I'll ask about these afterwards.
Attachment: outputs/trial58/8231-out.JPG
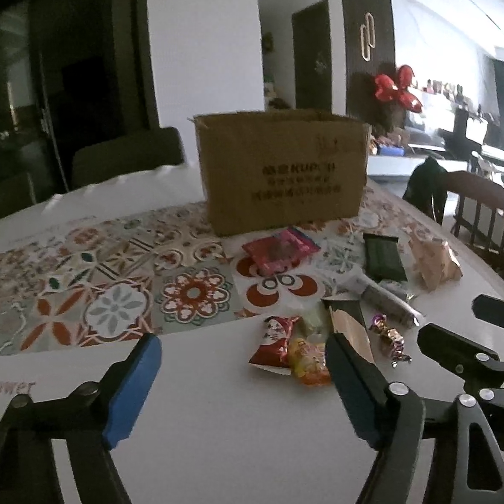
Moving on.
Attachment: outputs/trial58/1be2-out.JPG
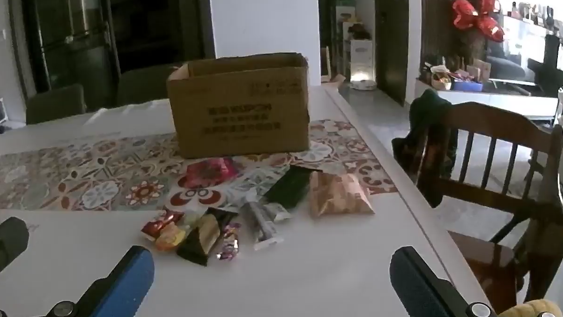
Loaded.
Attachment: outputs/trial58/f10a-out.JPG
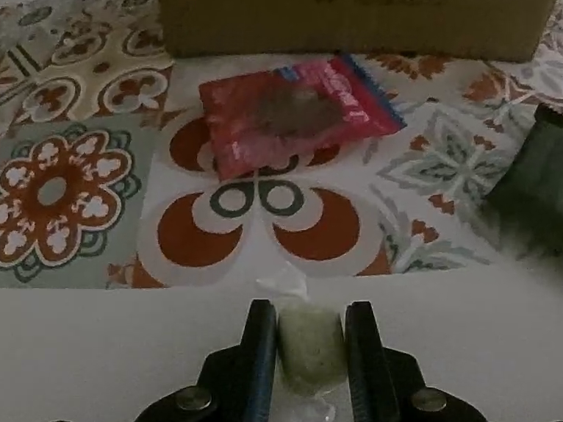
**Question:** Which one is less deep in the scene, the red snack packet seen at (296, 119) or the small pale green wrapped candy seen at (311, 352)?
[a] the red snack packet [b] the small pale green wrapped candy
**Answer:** b

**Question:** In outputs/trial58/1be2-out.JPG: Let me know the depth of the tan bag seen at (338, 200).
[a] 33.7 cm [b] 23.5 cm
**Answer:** a

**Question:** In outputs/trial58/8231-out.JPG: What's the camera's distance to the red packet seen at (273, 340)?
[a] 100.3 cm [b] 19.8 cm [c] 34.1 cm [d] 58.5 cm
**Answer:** b

